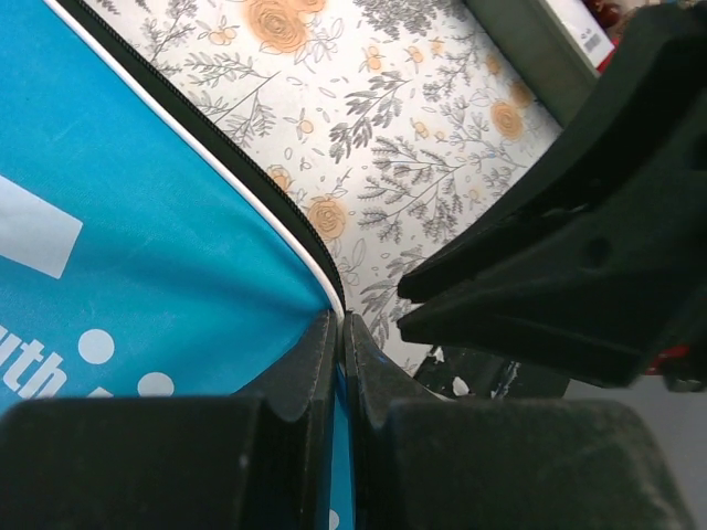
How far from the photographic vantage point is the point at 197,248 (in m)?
0.139

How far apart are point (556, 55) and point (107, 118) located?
379 mm

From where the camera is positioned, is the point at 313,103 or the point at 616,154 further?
the point at 313,103

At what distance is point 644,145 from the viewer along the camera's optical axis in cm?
11.5

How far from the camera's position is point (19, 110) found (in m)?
0.139

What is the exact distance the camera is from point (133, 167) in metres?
0.138

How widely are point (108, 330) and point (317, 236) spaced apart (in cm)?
7.5

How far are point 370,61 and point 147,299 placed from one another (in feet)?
0.872

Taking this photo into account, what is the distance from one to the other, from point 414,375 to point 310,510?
0.769 ft

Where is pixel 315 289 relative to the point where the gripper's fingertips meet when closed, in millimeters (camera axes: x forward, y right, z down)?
(-10, -8, -11)

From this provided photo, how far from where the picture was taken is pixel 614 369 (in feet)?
0.468

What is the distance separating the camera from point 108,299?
14.0 centimetres

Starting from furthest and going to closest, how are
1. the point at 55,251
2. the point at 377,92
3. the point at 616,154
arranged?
the point at 377,92
the point at 55,251
the point at 616,154

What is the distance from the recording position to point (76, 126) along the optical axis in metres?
0.137

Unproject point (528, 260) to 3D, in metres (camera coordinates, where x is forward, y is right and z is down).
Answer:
(0.132, 0.056, -0.003)

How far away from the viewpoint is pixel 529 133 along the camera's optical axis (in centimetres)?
40.6

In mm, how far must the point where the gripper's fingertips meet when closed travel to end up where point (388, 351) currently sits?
141

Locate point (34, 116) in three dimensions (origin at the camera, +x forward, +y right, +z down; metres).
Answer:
(0.137, -0.099, -0.049)

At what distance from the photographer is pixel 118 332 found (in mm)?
141

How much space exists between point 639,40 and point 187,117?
0.418 ft

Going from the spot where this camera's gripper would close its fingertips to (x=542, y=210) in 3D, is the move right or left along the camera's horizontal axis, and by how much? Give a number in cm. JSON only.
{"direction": "right", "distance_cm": 6.4}

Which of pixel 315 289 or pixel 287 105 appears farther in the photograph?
pixel 287 105

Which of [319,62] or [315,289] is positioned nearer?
[315,289]

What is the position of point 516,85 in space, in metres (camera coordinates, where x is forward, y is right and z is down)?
(0.412, 0.164, -0.176)

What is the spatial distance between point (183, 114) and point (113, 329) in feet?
0.240

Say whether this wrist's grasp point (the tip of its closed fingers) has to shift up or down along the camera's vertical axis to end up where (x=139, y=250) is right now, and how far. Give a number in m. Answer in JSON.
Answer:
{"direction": "up", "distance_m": 0.024}

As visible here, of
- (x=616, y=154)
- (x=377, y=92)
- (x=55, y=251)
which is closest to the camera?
(x=616, y=154)
